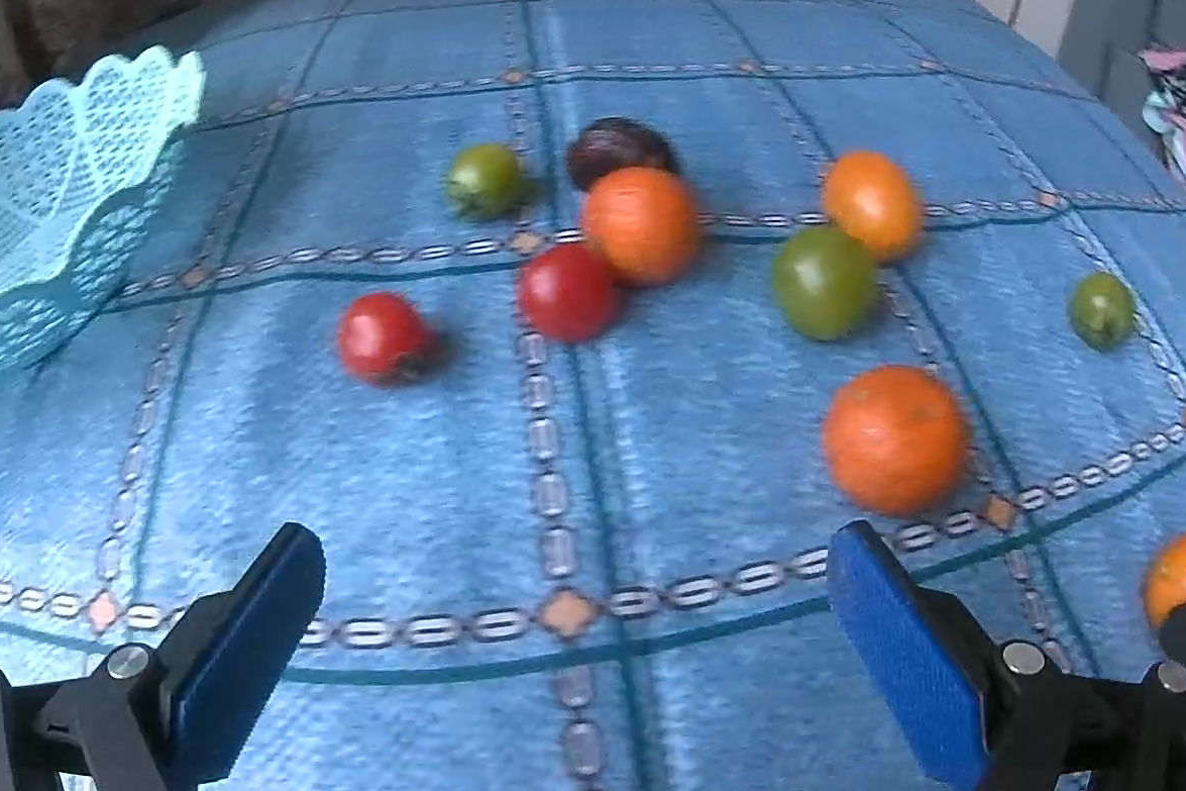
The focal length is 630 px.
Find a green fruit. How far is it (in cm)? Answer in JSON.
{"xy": [827, 288], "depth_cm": 17.0}
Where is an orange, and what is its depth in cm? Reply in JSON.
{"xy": [893, 428], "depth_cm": 13.5}
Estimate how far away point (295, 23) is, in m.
0.357
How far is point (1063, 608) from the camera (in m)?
0.125
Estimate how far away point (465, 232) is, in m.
0.219
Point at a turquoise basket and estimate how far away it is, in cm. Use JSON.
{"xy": [47, 232], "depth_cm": 22.2}
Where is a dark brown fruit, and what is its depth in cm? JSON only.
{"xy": [619, 141], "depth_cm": 20.0}
